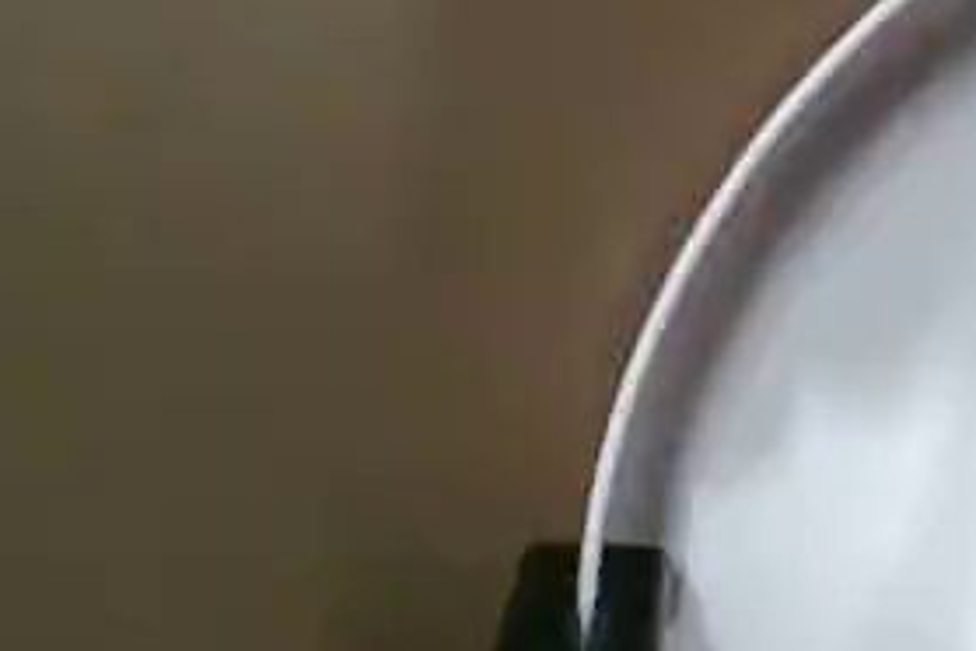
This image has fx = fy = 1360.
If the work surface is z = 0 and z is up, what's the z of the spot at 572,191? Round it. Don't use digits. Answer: Zero inches.
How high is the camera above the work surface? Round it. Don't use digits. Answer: Six inches.
